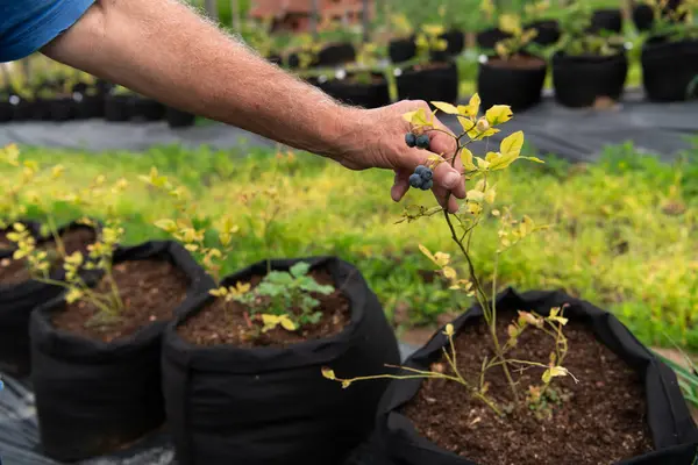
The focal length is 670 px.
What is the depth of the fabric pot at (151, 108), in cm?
592.2
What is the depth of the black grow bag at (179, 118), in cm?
548.0
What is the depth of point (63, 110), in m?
7.047
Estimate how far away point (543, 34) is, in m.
5.594
